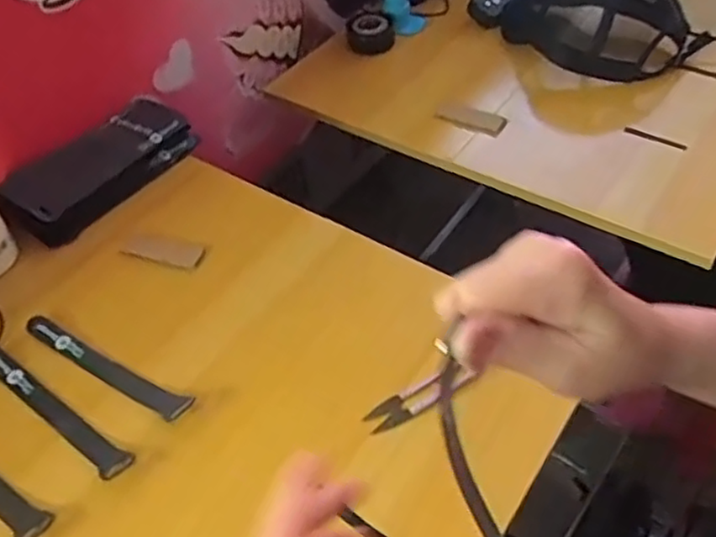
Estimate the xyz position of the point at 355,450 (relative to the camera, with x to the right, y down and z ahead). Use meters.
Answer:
(-0.002, 0.139, 0.519)

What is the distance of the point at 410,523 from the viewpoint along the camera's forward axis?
474 mm

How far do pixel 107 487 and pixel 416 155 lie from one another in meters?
0.516

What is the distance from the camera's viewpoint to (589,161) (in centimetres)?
81.3

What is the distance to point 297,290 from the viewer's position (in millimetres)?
628

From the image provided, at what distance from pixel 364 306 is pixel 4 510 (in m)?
0.319

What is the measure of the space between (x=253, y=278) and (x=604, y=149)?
0.459 m

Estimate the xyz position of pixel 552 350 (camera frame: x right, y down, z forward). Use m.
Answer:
(0.083, 0.034, 0.283)

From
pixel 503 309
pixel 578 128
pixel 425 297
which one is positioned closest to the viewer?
pixel 503 309

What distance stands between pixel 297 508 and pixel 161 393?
27.5 centimetres

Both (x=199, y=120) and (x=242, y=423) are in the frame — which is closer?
(x=242, y=423)

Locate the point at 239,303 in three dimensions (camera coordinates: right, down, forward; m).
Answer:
(-0.110, 0.033, 0.633)

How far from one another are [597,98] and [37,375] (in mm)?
777

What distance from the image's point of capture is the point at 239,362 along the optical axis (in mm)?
583

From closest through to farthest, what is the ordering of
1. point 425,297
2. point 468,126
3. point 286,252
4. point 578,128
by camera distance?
1. point 425,297
2. point 286,252
3. point 468,126
4. point 578,128

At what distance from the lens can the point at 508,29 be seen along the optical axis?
94.2 centimetres

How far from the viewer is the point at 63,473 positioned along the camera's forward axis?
1.711 ft

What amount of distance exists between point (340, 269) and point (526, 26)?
48.0 centimetres

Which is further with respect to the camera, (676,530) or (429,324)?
(676,530)

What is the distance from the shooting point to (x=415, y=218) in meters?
1.269

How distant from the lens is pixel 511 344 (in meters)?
0.278

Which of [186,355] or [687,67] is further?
[687,67]

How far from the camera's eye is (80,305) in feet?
2.063
